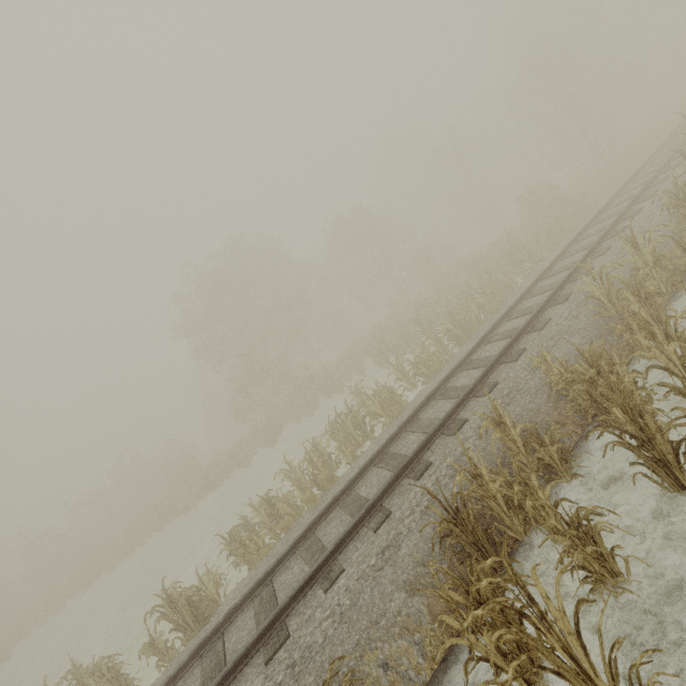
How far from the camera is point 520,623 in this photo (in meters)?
3.54

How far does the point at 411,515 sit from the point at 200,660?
4801mm

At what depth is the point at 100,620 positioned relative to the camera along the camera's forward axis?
18812 mm

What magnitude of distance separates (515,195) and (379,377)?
31603 mm

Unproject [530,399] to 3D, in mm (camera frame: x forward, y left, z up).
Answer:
(6590, -3594, -1081)

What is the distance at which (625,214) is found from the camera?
11.2 metres

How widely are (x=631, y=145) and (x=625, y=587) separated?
29488 mm

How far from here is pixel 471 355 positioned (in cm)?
1000

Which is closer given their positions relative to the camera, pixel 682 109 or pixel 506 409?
pixel 506 409

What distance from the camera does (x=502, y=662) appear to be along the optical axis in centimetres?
341

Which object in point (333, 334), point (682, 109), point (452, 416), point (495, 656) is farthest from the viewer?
point (333, 334)

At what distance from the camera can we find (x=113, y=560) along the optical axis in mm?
26344

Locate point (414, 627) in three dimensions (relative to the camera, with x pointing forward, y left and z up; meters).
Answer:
(4.45, -0.92, -3.69)

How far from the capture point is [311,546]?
7117 millimetres

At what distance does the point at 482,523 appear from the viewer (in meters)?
5.08

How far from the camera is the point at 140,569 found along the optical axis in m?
22.3

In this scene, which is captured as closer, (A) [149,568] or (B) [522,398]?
(B) [522,398]

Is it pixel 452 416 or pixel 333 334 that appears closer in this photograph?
pixel 452 416

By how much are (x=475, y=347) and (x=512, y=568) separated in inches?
307

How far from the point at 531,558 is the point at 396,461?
333cm

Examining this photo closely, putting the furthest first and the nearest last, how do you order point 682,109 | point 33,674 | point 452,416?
point 682,109 → point 33,674 → point 452,416
